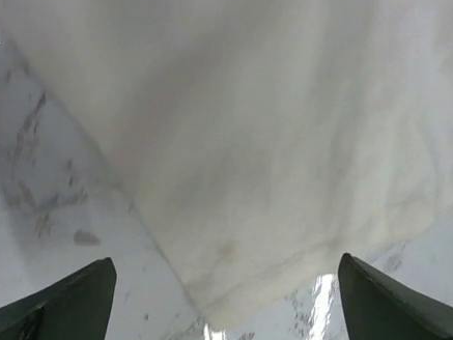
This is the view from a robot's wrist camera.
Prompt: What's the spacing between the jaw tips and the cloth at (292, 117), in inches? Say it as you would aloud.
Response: Three inches.

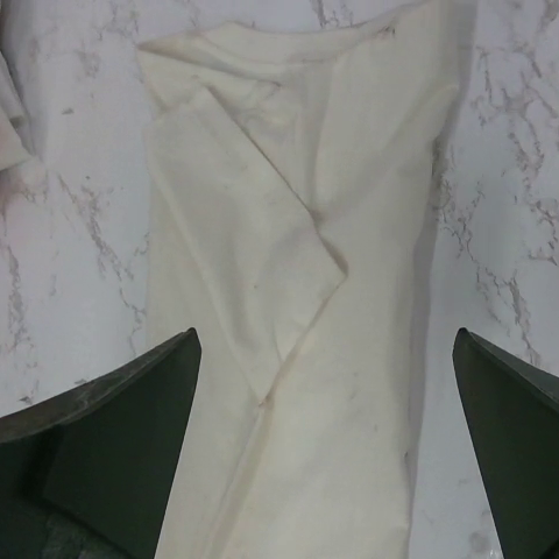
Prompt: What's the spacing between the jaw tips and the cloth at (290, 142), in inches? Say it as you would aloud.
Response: Eight inches.

